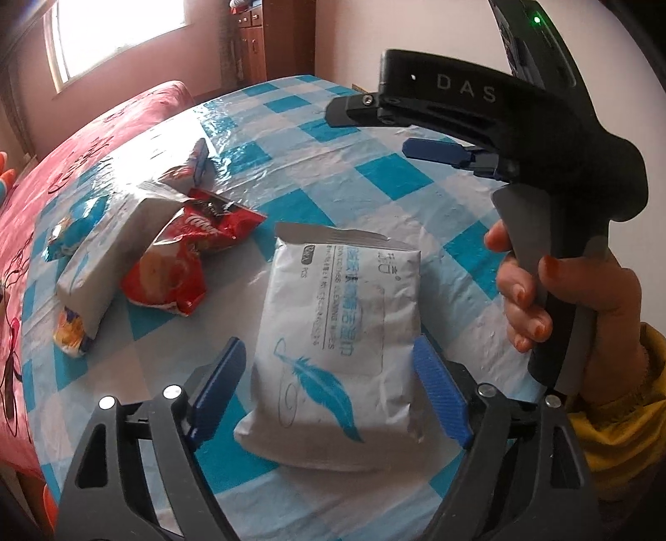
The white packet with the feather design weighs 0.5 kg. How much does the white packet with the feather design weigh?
It weighs 0.5 kg.
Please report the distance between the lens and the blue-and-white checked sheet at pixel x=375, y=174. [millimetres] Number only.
223
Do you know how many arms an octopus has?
Eight arms
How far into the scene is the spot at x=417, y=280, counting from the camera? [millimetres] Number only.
137
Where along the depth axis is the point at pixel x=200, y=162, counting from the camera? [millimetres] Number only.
212
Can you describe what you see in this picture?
I see a table with a checked cover holding several packets, while a person's hand on the right holds a black gripper device.
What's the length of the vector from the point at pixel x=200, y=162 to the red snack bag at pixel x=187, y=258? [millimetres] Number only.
129
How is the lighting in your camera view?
Bright, with daylight from a window
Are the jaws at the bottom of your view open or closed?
They are open.
